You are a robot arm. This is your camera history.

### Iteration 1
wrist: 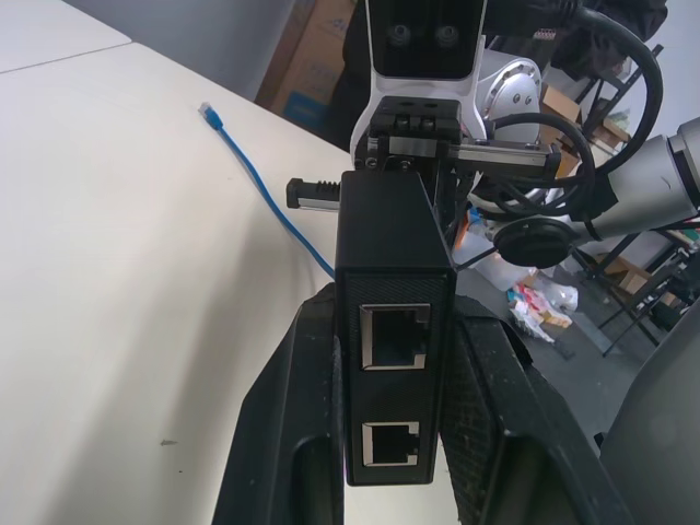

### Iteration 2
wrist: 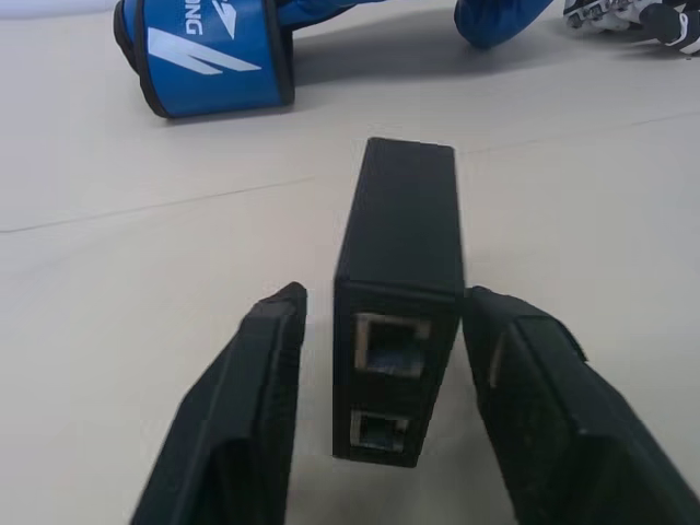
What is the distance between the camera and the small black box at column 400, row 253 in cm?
Roughly 8 centimetres.
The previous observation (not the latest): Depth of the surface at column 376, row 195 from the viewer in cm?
Roughly 10 centimetres.
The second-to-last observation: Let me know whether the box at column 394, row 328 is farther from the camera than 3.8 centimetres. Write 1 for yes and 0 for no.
1
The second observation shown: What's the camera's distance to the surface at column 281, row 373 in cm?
Approximately 8 centimetres.
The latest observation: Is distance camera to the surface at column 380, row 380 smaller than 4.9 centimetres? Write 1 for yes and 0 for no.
0
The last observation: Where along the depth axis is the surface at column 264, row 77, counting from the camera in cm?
I'd estimate 21 centimetres.
